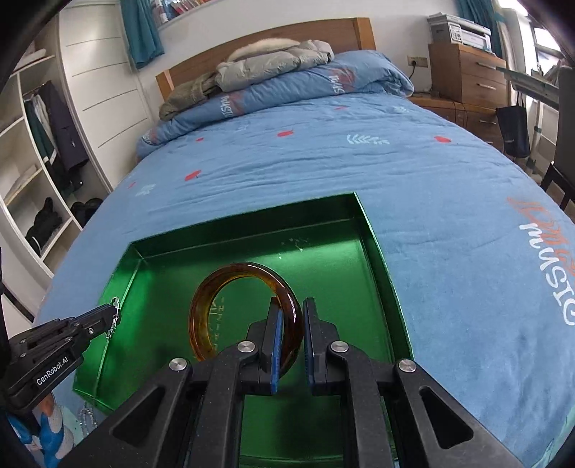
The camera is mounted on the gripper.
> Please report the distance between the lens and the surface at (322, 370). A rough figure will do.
7cm
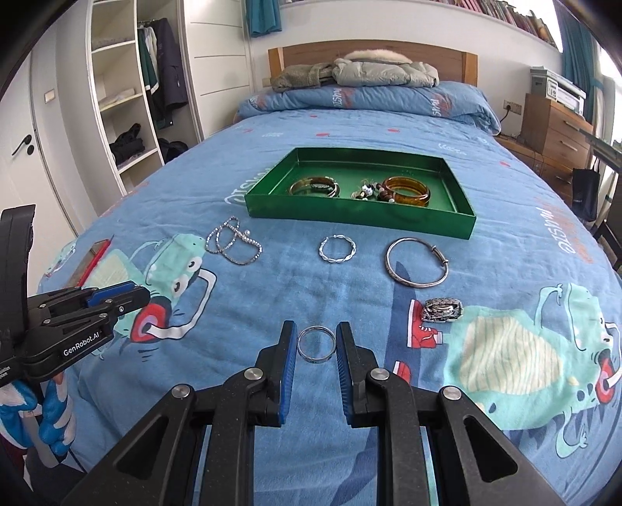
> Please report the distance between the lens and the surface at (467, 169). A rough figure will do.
44cm
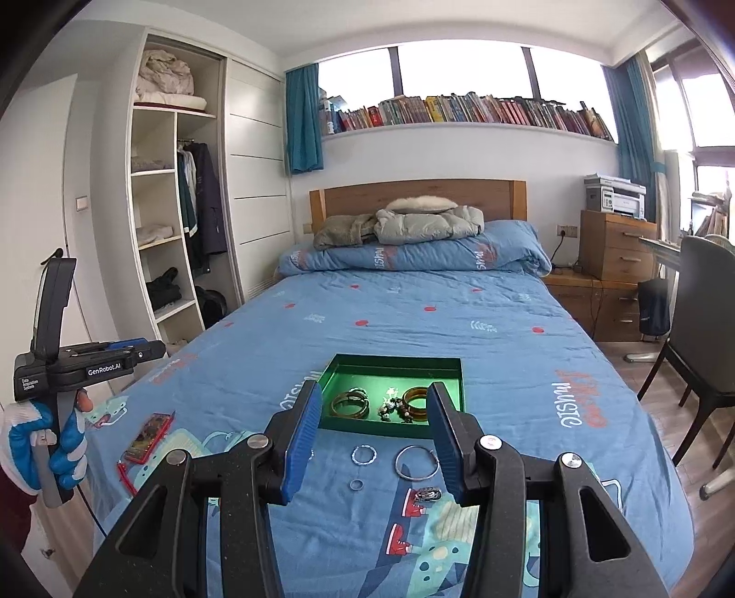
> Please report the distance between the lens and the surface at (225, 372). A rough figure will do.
68cm
